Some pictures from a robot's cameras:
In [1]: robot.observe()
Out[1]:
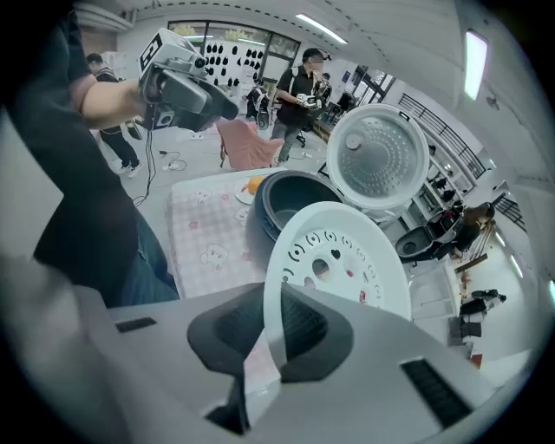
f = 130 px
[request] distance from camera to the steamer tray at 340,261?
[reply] 15.3 centimetres
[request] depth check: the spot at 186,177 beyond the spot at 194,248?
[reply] Yes
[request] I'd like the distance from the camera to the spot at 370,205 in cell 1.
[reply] 31.1 centimetres
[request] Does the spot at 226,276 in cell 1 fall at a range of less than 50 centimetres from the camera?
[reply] Yes
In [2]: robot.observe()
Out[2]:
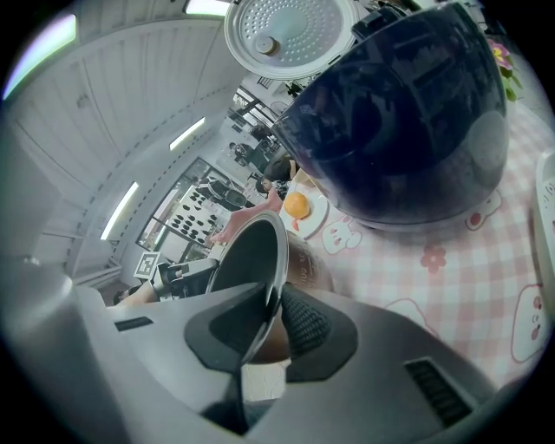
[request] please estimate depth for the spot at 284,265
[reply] 10.8 centimetres
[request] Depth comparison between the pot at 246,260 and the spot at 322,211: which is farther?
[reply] The spot at 322,211
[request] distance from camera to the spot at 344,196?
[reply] 12.5 centimetres
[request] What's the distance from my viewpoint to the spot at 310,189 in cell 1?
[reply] 39.3 centimetres
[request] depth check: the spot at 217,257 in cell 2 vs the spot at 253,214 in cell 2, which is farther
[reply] The spot at 217,257 in cell 2
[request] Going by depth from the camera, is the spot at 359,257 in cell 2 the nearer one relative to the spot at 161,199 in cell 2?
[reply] Yes
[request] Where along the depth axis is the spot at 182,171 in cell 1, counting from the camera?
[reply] 152.7 centimetres
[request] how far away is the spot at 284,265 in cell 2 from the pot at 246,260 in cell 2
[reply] 12.1 centimetres
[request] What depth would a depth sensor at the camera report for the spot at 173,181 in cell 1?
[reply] 140.6 centimetres
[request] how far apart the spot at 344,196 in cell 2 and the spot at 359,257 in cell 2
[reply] 12.9 centimetres
